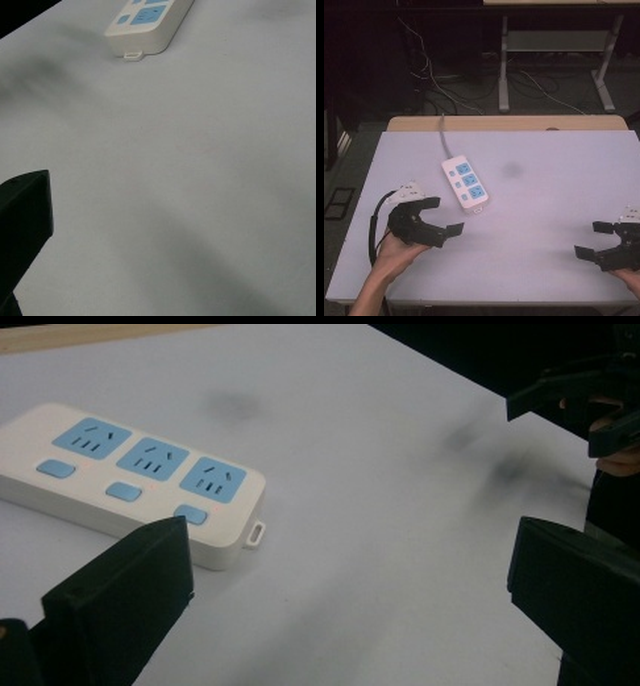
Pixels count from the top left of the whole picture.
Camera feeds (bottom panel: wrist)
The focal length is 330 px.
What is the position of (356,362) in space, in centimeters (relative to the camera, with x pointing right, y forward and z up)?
(5.3, 47.4, 20.8)

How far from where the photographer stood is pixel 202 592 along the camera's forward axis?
0.20 meters

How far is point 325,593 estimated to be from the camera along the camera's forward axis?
0.22 metres

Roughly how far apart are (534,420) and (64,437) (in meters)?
0.59

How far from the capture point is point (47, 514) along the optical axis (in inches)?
7.96

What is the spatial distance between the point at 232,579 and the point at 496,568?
0.702 ft

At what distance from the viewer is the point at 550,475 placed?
0.40 meters

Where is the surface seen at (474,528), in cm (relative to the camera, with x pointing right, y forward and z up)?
(14.1, 29.8, -2.1)

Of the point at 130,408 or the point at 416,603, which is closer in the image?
the point at 416,603

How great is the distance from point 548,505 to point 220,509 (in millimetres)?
346

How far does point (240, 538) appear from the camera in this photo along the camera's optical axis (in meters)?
0.20

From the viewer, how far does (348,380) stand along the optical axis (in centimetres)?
43.0

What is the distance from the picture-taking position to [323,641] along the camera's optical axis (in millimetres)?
195

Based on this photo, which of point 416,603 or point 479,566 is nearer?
point 416,603

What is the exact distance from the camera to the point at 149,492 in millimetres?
198

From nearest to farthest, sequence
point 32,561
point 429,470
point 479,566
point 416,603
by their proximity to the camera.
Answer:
1. point 32,561
2. point 416,603
3. point 479,566
4. point 429,470

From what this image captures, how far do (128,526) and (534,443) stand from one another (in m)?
0.49

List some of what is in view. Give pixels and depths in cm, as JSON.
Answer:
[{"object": "strip", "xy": [131, 478], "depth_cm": 20.2}]
